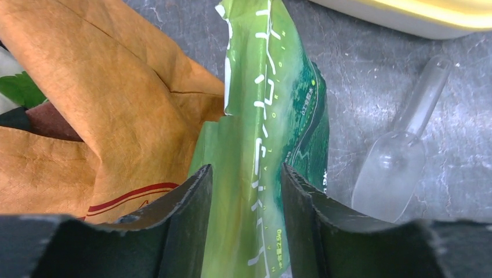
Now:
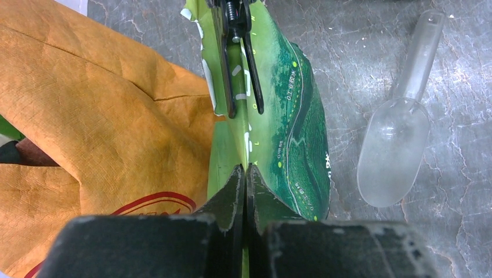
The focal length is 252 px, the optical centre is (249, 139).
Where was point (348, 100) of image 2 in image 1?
[353, 124]
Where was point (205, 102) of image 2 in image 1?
[218, 102]
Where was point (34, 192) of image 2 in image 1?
[39, 162]
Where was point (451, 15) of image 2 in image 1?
[457, 64]
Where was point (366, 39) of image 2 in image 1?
[378, 71]
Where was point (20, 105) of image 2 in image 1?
[56, 75]
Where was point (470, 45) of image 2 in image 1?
[470, 94]
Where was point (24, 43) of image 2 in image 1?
[66, 16]
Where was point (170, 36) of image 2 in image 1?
[190, 32]
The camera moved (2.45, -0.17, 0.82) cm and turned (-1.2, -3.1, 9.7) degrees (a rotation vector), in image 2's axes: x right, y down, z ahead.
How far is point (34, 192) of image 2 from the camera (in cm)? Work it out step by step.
Match in image 1: (39, 162)
Lens distortion: small
Corrected for the turn = (39, 162) rotated by (1.2, 3.1, -9.7) degrees = (68, 188)
Disparity in x = 68 − 34 = 34 px
Pixels from centre = 68 − 249 = -181 px
Depth = (focal length × move right − pixels from centre × move ahead) ÷ disparity = (252 × 2.45 − (-181) × 0.82) ÷ 34 = (617.4 − (-148.42)) ÷ 34 = 765.82 ÷ 34 = 22.5 cm
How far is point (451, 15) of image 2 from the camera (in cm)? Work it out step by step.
Match in image 1: (457, 64)
Lens distortion: small
Corrected for the turn = (457, 64) rotated by (1.2, 3.1, -9.7) degrees = (466, 17)
Disparity in x = 466 − 451 = 15 px
Pixels from centre = 466 − 249 = 217 px
Depth = (focal length × move right − pixels from centre × move ahead) ÷ disparity = (252 × 2.45 − 217 × 0.82) ÷ 15 = (617.4 − 177.94) ÷ 15 = 439.46 ÷ 15 = 29.3 cm
